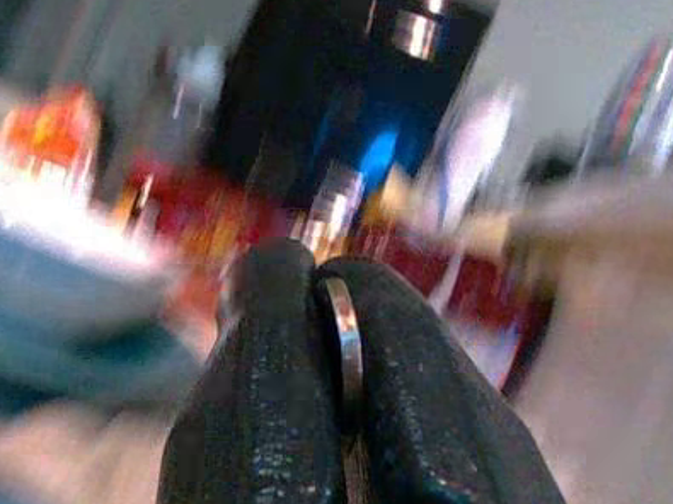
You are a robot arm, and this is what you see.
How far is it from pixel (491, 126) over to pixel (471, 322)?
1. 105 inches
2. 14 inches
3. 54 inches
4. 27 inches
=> 2. 14 inches
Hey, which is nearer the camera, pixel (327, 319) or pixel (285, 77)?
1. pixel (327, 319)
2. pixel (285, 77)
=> 1. pixel (327, 319)
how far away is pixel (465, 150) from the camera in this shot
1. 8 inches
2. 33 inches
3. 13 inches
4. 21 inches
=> 2. 33 inches
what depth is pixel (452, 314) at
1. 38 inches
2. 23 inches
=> 2. 23 inches
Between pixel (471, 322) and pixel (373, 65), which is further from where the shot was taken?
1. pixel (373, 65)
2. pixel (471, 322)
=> 1. pixel (373, 65)
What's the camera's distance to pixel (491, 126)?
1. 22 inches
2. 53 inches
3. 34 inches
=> 3. 34 inches
